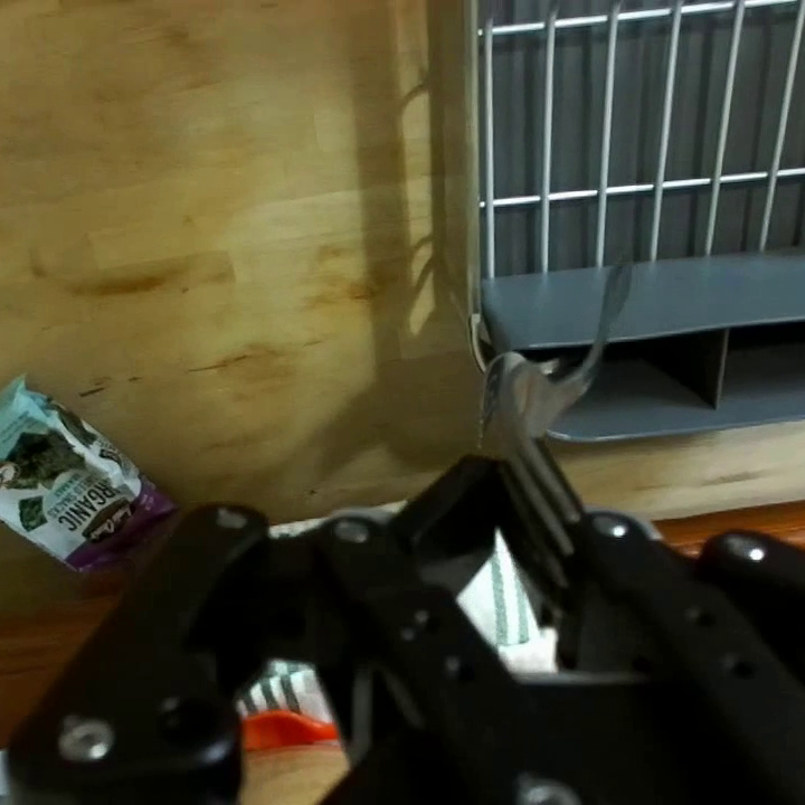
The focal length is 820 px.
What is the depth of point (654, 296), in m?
0.406
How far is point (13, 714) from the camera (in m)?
0.470
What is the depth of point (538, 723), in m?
0.078
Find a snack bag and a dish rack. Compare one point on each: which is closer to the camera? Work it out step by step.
Snack bag: at (31, 462), depth ≈ 52.6 cm
Dish rack: at (782, 171), depth ≈ 44.1 cm
Depths: 44.1 < 52.6
Answer: dish rack
